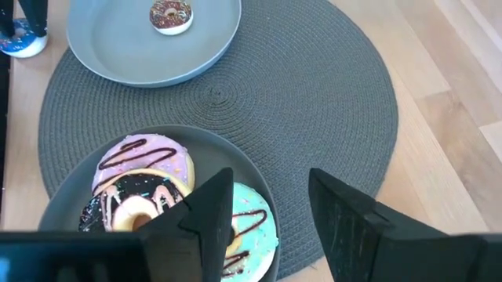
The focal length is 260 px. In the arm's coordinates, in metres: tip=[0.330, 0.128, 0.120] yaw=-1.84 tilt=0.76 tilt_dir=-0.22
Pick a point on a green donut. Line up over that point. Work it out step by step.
Green donut: at (254, 227)
Going straight down, the gripper lands at: (270, 212)
Gap right in the picture ≈ -0.012 m
Gap up in the picture ≈ -0.010 m
Picture right, in the arm's axes = (cos(yaw), sin(yaw)) = (cos(-1.84), sin(-1.84)) = (-0.266, -0.964)
Picture up, in the arm's axes = (-sin(yaw), cos(yaw)) = (0.964, -0.266)
Move = gap right · picture right + gap up · picture up = -0.012 · (-0.266, -0.964) + (-0.010) · (0.964, -0.266) = (-0.006, 0.014) m
Target = tip + move = (0.330, 0.128) + (-0.006, 0.014) = (0.324, 0.142) m
Distance to move = √((-0.006)² + 0.014²) = 0.015 m
Lined up already (within 0.02 m)? 0.015 < 0.02, so yes
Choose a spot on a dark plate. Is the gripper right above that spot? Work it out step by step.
Dark plate: at (63, 195)
Going straight down, the gripper lands at: (270, 212)
Gap right in the picture ≈ -0.173 m
Gap up in the picture ≈ 0.014 m
Picture right, in the arm's axes = (cos(yaw), sin(yaw)) = (cos(-1.84), sin(-1.84)) = (-0.266, -0.964)
Picture up, in the arm's axes = (-sin(yaw), cos(yaw)) = (0.964, -0.266)
Move = gap right · picture right + gap up · picture up = -0.173 · (-0.266, -0.964) + 0.014 · (0.964, -0.266) = (0.060, 0.163) m
Target = tip + move = (0.330, 0.128) + (0.060, 0.163) = (0.390, 0.291) m
Distance to move = √(0.060² + 0.163²) = 0.174 m
Lined up (within 0.02 m)? 0.174 ≥ 0.02, so no
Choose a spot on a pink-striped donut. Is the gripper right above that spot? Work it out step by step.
Pink-striped donut: at (144, 160)
Going straight down, the gripper lands at: (270, 212)
Gap right in the picture ≈ -0.100 m
Gap up in the picture ≈ 0.041 m
Picture right, in the arm's axes = (cos(yaw), sin(yaw)) = (cos(-1.84), sin(-1.84)) = (-0.266, -0.964)
Picture up, in the arm's axes = (-sin(yaw), cos(yaw)) = (0.964, -0.266)
Move = gap right · picture right + gap up · picture up = -0.100 · (-0.266, -0.964) + 0.041 · (0.964, -0.266) = (0.066, 0.085) m
Target = tip + move = (0.330, 0.128) + (0.066, 0.085) = (0.396, 0.213) m
Distance to move = √(0.066² + 0.085²) = 0.108 m
Lined up (within 0.02 m)? 0.108 ≥ 0.02, so no
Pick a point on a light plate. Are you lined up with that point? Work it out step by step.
Light plate: at (118, 47)
Going straight down, the gripper lands at: (270, 212)
Gap right in the picture ≈ -0.165 m
Gap up in the picture ≈ 0.183 m
Picture right, in the arm's axes = (cos(yaw), sin(yaw)) = (cos(-1.84), sin(-1.84)) = (-0.266, -0.964)
Picture up, in the arm's axes = (-sin(yaw), cos(yaw)) = (0.964, -0.266)
Move = gap right · picture right + gap up · picture up = -0.165 · (-0.266, -0.964) + 0.183 · (0.964, -0.266) = (0.220, 0.110) m
Target = tip + move = (0.330, 0.128) + (0.220, 0.110) = (0.550, 0.238) m
Distance to move = √(0.220² + 0.110²) = 0.246 m
Lined up (within 0.02 m)? 0.246 ≥ 0.02, so no
